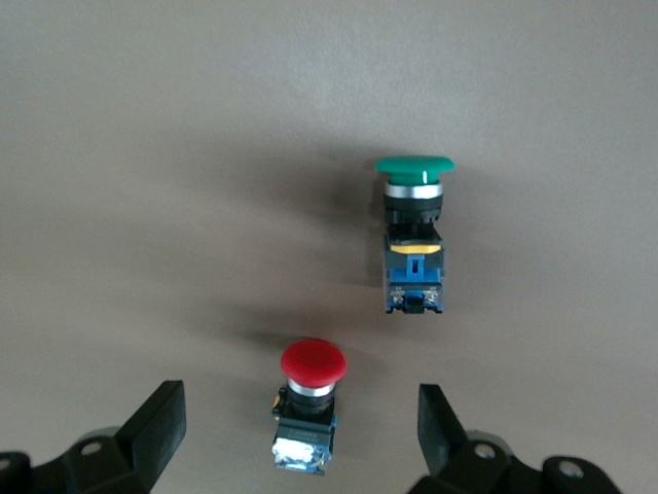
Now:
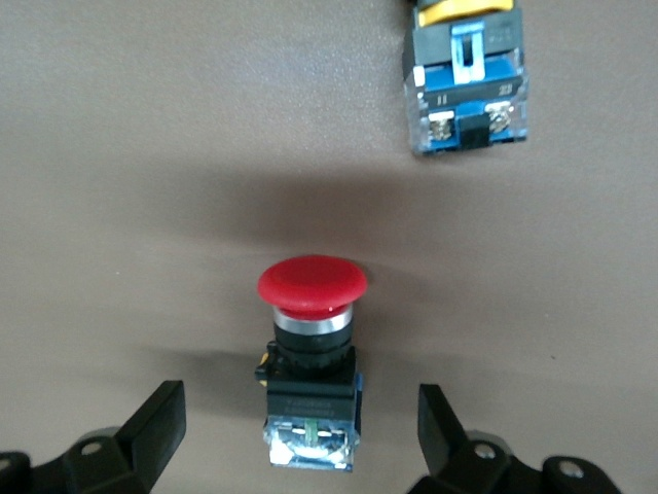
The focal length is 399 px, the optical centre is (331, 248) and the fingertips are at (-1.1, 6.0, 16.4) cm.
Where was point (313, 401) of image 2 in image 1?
[306, 432]
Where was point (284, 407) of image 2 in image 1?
[287, 433]
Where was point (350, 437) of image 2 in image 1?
[325, 455]
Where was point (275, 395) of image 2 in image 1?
[282, 426]
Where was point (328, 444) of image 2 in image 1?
[312, 458]
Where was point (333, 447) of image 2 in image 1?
[315, 460]
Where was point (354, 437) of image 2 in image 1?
[328, 455]
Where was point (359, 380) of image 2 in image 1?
[335, 420]
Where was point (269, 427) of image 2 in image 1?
[277, 445]
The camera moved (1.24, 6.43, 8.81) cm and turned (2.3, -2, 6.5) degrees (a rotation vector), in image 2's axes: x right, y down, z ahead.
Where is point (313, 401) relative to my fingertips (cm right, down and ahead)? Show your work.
In image 1: (306, 432)
Lens distortion: small
Corrected for the turn = (306, 432) rotated by (-2.3, 2, -6.5) degrees = (342, 453)
Parallax in y = 453 - 401 = 52 px
Pixels from centre = 453 - 248 = 205 px
Depth = (focal length * move down - pixels from centre * move ahead) / parallax = (399 * 6.43 - 205 * 8.81) / 52 = (2565.57 - 1806.05) / 52 = 759.52 / 52 = 14.6 cm
Right of the camera = (x - centre x) * depth / focal length = (313 - 331) * 14.6 / 399 = -0.7 cm
Down from the camera = (y - centre y) * depth / focal length = (401 - 248) * 14.6 / 399 = 5.6 cm
From the fingertips = (right, down, depth) - fingertips = (-0.7, 5.6, 14.6) - (-1.1, 6.0, 16.4) = (0.4, -0.4, -1.8) cm
Between the fingers? yes
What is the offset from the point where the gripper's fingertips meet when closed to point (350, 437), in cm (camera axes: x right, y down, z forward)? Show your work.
In image 1: (325, 455)
Lens distortion: small
Corrected for the turn = (325, 455) rotated by (-2.3, 2, -6.5) degrees = (364, 475)
Parallax in y = 475 - 437 = 38 px
Pixels from centre = 475 - 248 = 227 px
Depth = (focal length * move down - pixels from centre * move ahead) / parallax = (399 * 6.43 - 227 * 8.81) / 38 = (2565.57 - 1999.87) / 38 = 565.7 / 38 = 14.9 cm
Right of the camera = (x - centre x) * depth / focal length = (350 - 331) * 14.9 / 399 = 0.7 cm
Down from the camera = (y - centre y) * depth / focal length = (437 - 248) * 14.9 / 399 = 7.1 cm
From the fingertips = (right, down, depth) - fingertips = (0.7, 7.1, 14.9) - (-1.1, 6.0, 16.4) = (1.8, 1.1, -1.5) cm
Between the fingers? maybe
